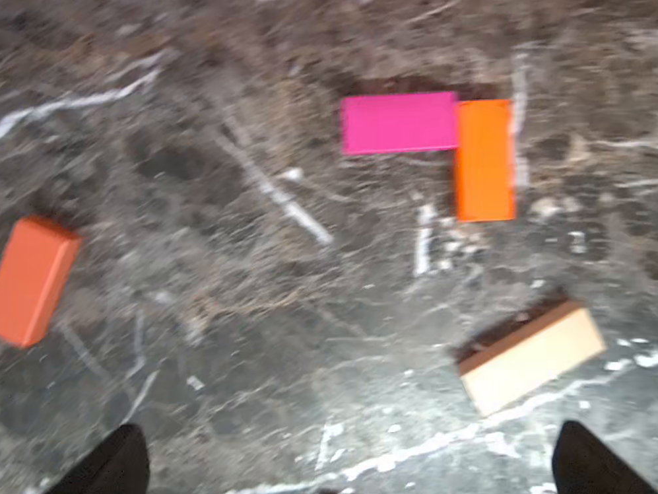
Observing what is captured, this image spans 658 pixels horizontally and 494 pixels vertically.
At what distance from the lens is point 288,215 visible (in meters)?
0.253

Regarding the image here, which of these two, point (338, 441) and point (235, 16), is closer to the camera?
point (235, 16)

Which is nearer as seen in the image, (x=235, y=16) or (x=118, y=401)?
(x=235, y=16)

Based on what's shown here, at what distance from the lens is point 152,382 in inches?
10.65

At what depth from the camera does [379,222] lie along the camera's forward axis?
251mm

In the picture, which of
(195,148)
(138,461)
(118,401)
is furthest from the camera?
(118,401)

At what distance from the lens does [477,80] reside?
23.8 centimetres

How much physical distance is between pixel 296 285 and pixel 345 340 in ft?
0.133

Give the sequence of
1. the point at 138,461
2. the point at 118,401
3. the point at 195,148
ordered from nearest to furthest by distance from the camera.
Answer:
the point at 138,461, the point at 195,148, the point at 118,401

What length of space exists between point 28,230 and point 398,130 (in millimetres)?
205

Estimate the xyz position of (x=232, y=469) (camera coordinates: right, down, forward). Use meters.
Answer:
(-0.055, 0.119, 0.275)

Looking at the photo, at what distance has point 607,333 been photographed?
10.06 inches

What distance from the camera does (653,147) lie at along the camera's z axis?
24.0 centimetres

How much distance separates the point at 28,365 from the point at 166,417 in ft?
0.279

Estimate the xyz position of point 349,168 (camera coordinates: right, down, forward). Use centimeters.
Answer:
(1.2, -4.2, 24.8)

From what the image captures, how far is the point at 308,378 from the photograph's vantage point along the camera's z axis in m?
0.266

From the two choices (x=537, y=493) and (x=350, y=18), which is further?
(x=537, y=493)

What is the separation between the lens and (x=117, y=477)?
92 mm

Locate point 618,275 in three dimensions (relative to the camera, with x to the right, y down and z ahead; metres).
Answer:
(0.165, 0.014, 0.251)

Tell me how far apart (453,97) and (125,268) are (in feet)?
0.669

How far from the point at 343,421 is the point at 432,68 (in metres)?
0.195

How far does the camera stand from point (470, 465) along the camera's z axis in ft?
0.884

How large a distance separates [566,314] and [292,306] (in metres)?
0.151
